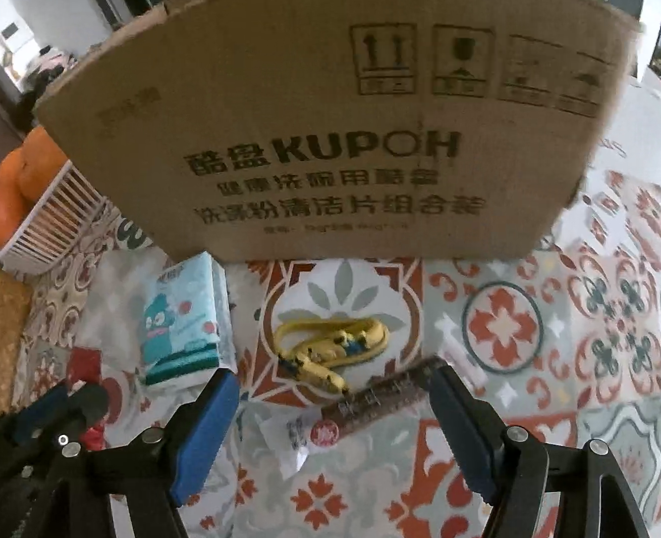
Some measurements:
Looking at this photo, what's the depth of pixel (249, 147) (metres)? 0.105 metres
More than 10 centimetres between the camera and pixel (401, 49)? no
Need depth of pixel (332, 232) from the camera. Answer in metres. 0.155 metres
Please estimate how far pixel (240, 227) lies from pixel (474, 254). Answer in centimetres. 12.7 centimetres
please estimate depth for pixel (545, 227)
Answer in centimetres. 12.7 centimetres
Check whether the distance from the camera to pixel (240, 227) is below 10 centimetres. no
